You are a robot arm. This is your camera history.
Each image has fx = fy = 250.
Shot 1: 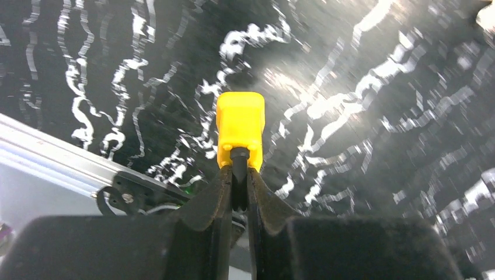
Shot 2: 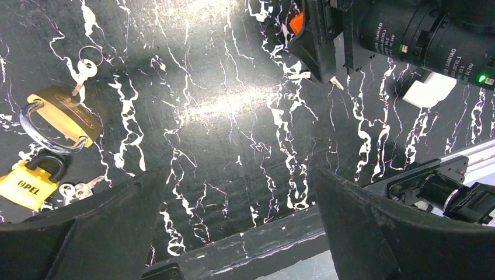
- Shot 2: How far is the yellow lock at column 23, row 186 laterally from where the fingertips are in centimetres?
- 23.7 cm left
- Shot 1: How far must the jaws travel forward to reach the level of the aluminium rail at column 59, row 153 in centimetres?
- 12.1 cm
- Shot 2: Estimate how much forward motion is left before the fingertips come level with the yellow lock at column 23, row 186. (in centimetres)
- 5.4 cm
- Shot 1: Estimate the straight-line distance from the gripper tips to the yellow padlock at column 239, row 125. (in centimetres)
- 3.0 cm
